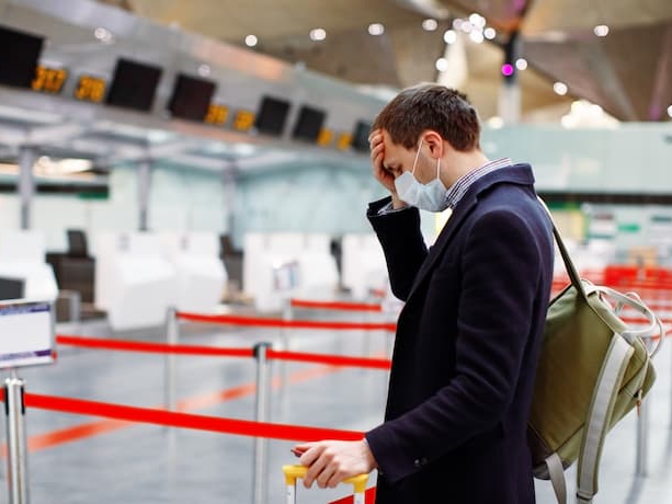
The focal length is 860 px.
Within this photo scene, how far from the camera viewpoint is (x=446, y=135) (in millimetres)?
2024

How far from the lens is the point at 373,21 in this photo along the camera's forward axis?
1227 inches

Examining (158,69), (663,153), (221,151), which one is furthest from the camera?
(663,153)

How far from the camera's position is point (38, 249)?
425 inches

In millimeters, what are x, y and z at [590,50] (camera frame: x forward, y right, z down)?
(36819, 10926, -8642)

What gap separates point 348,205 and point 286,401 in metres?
18.2

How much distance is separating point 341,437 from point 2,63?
11.2m

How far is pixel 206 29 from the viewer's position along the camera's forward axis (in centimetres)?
2936

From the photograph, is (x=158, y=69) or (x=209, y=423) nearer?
(x=209, y=423)

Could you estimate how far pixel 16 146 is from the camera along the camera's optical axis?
1587 centimetres

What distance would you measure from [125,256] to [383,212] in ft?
30.5

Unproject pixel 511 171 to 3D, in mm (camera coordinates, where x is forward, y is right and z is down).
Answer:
(2049, 419, -193)

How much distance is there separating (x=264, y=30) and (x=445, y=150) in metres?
29.6

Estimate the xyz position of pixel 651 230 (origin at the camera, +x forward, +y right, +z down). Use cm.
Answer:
(2649, 976, -66)

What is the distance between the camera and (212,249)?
45.9ft

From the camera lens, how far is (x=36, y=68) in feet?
43.4

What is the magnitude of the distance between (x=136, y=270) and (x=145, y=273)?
15 centimetres

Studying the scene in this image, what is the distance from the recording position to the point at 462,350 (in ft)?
6.03

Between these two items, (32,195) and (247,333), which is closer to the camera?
(247,333)

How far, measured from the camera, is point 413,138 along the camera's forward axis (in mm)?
2031

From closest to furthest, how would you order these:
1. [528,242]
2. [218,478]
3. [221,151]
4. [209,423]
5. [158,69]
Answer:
[528,242] < [209,423] < [218,478] < [158,69] < [221,151]

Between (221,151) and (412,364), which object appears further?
(221,151)

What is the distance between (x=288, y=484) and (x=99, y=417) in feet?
17.9
